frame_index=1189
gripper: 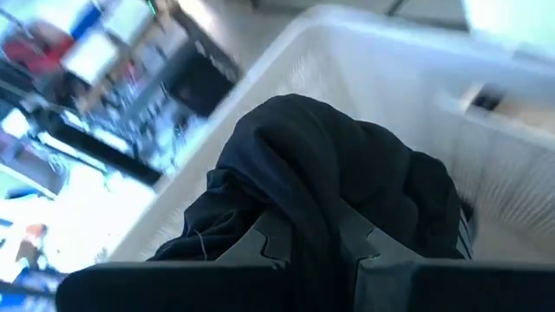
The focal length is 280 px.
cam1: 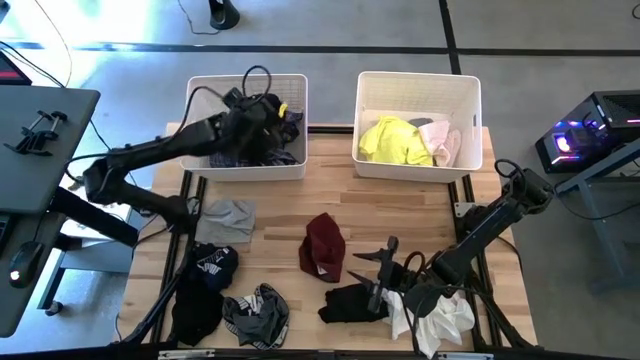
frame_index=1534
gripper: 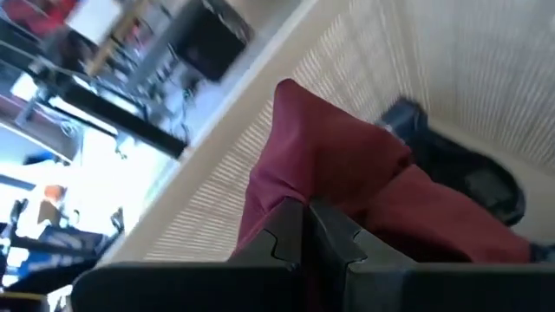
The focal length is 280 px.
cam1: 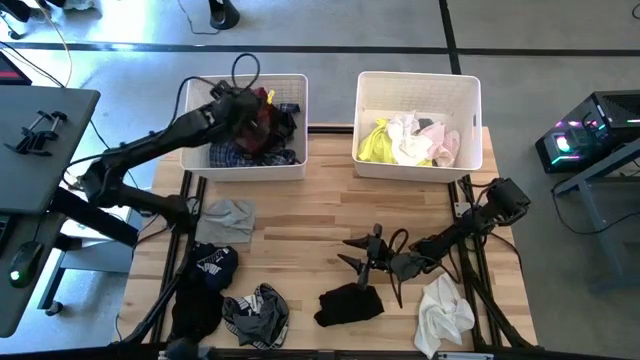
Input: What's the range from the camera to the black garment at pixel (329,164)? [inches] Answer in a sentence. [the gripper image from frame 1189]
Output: In camera coordinates, the black garment at pixel (329,164) has a depth of 3.7 inches.
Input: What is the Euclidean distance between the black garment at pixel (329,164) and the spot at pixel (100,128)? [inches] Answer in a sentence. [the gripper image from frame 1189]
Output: The Euclidean distance from the black garment at pixel (329,164) to the spot at pixel (100,128) measures 106.1 inches.
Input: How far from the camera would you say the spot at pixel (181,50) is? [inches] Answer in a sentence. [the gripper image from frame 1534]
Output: The spot at pixel (181,50) is at a depth of 91.6 inches.
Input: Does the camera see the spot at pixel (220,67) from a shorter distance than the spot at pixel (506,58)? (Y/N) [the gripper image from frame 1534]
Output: N
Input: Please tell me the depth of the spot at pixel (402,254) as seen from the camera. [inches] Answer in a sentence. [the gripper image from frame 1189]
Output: The distance between the lens and the spot at pixel (402,254) is 2.4 inches.
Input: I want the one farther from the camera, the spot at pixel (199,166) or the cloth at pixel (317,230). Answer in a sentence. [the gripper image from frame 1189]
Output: Comparing the spot at pixel (199,166) with the cloth at pixel (317,230), the object at greater depth is the spot at pixel (199,166).
